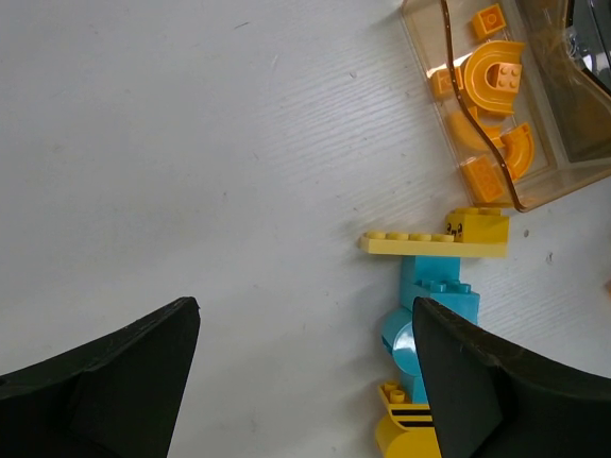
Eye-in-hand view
Determine if the end effector, advanced 200 mm along its pointing direction, would still be short of the yellow plate near [433, 242]. (Y/N)
N
Determine if the end effector, advanced 77 mm along its pointing direction, would still be short of the amber container near [581, 128]. (Y/N)
Y
How far do I shift left or right to line up with the yellow plate near [433, 242], in millimeters? Number only. Count right as positive.
82
What's the approach distance from the fingertips to the striped yellow lego near [406, 425], in millimeters? Number only.
5
How far do I shift left or right to line up with the amber container near [581, 128], in millimeters? Number only. Use signs: + is right.
185
In this picture, the striped yellow lego near [406, 425] is left of the gripper or right?
right
